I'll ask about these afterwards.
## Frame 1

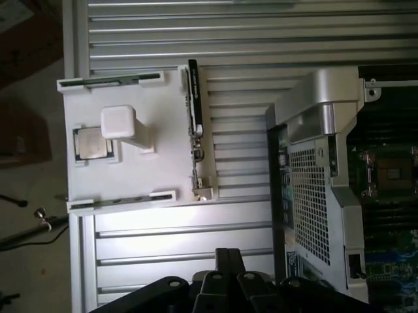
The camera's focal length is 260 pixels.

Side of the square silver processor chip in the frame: left.
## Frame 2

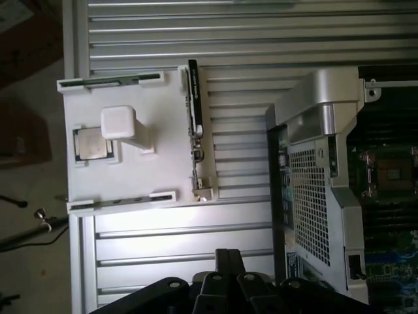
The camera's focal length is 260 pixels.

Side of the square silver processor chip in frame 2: left.
